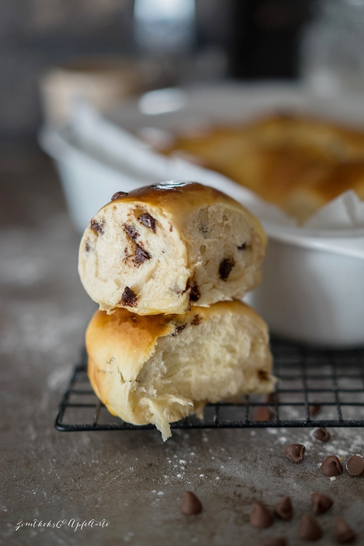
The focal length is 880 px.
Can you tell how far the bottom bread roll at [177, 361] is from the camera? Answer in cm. Roughly 35.9 centimeters.
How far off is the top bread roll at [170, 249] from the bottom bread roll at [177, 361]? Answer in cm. Roughly 5.0 centimeters.
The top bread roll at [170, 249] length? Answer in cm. Roughly 7.4 centimeters.
